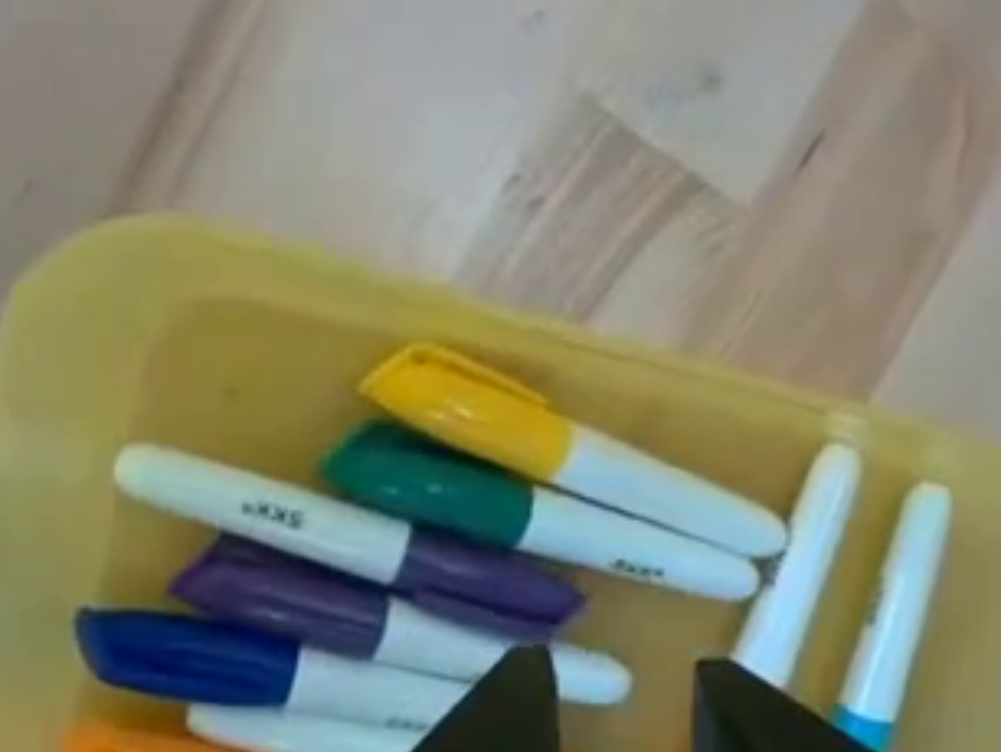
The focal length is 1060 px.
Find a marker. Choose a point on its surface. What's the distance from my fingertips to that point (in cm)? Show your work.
Where the fingertips would meet: pixel (640, 701), depth: about 11.0 cm
Marker: pixel (456, 397), depth: about 18.1 cm
Ahead = object depth - fingertip depth = 18.1 - 11.0 = 7.1 cm
Right of the fingertips: about -2.5 cm
Down from the fingertips: about -3.9 cm
Straight-line distance = sqrt(ahead^2 + right^2 + down^2) = sqrt(7.1^2 + (-2.5)^2 + (-3.9)^2) = 8.5 cm
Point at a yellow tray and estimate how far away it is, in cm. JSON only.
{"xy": [188, 338], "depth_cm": 18.3}
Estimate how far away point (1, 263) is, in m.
0.173
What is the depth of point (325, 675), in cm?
18.7
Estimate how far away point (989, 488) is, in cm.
23.0
